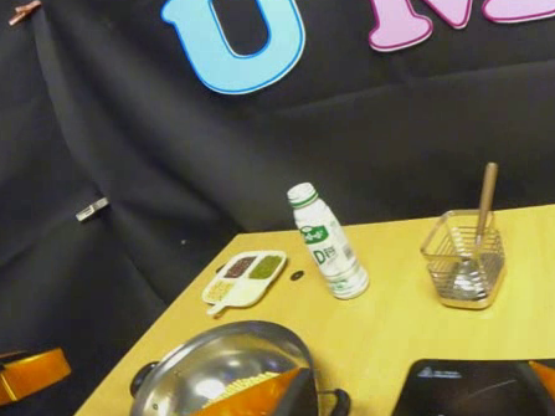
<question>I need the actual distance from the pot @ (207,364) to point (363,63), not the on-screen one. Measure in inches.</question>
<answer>Straight line: 24.5 inches.</answer>
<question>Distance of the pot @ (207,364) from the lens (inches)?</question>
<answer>About 20.9 inches.</answer>
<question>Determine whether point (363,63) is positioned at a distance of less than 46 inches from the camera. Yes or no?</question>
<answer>Yes.</answer>
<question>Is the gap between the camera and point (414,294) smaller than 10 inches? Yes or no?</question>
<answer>No.</answer>
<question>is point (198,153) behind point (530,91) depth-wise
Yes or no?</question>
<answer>Yes.</answer>
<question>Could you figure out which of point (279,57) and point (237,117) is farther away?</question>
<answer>The more distant is point (237,117).</answer>
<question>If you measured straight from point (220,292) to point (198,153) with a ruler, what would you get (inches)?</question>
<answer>About 15.3 inches apart.</answer>
